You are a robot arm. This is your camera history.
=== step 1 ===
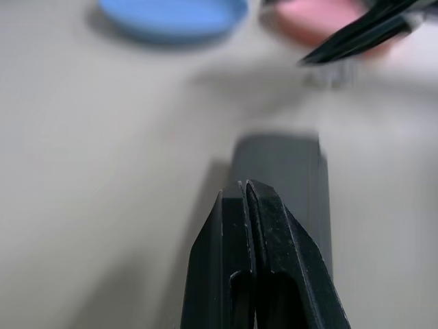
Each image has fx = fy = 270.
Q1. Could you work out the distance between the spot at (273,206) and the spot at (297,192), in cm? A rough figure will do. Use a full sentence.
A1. Between the spot at (273,206) and the spot at (297,192), the distance is 7cm.

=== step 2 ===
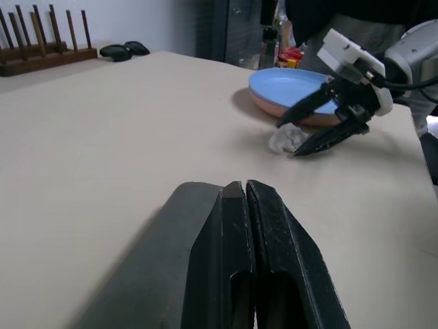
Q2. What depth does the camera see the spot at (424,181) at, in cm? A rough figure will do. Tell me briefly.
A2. The camera is separated from the spot at (424,181) by 31cm.

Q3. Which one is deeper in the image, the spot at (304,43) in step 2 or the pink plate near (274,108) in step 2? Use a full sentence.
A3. Of the pink plate near (274,108) in step 2 and the spot at (304,43) in step 2, the camera is farther from the spot at (304,43) in step 2.

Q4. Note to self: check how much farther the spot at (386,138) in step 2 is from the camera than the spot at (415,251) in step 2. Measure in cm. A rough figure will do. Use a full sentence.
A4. The distance from the camera to the spot at (386,138) in step 2 exceeds that to the spot at (415,251) in step 2 by 17cm.

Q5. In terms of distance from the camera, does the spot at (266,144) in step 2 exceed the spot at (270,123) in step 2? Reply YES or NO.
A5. NO

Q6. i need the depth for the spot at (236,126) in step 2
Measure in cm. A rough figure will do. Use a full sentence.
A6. Relative to the camera, the spot at (236,126) in step 2 sits at a depth of 38cm.

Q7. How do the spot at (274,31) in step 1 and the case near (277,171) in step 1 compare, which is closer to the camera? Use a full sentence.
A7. Of the case near (277,171) in step 1 and the spot at (274,31) in step 1, the one nearer the lens is the case near (277,171) in step 1.

